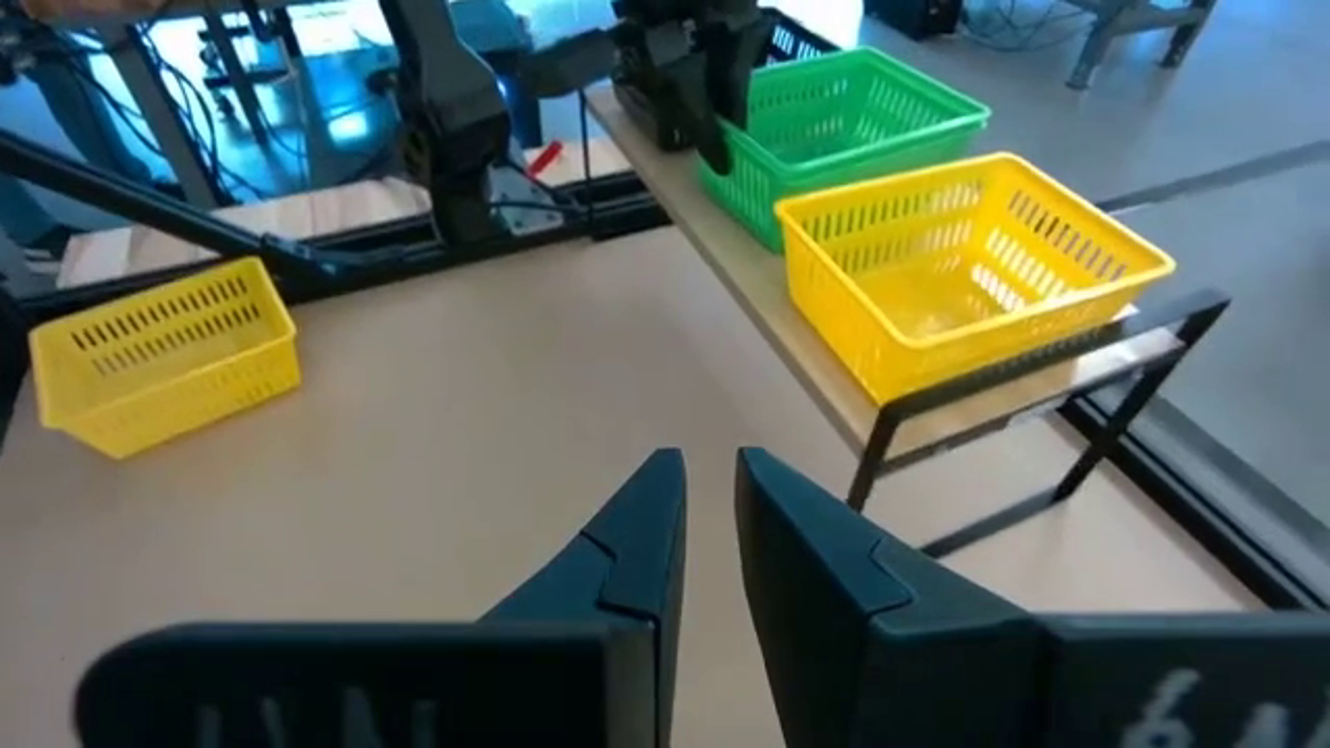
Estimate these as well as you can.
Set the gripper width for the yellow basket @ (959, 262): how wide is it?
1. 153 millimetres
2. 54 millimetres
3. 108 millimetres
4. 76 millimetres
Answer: 1.
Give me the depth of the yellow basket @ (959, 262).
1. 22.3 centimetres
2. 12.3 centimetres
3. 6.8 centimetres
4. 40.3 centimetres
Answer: 4.
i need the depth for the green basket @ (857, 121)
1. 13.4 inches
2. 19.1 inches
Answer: 2.
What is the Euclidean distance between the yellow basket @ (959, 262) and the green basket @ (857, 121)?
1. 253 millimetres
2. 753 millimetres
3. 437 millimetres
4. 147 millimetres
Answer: 4.
